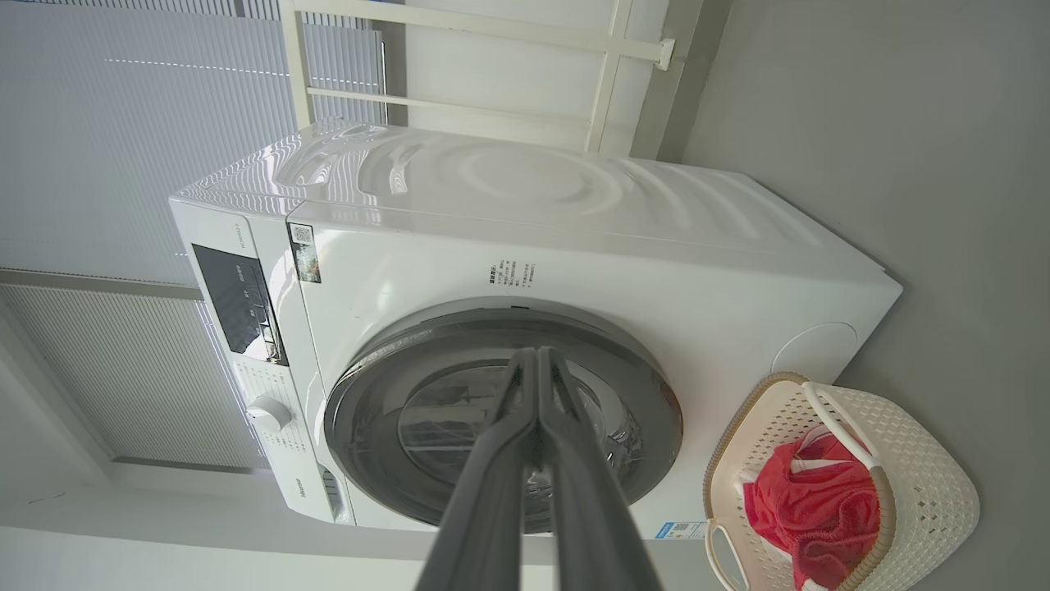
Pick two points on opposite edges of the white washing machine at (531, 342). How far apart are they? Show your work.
True span ≈ 76.6 cm
Edges: (209, 308), (836, 376)
Span in pixels = √((836 - 209)² + (376 - 308)²) = 631 px
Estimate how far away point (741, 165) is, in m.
0.784
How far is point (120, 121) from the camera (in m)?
1.060
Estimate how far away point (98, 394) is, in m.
1.618
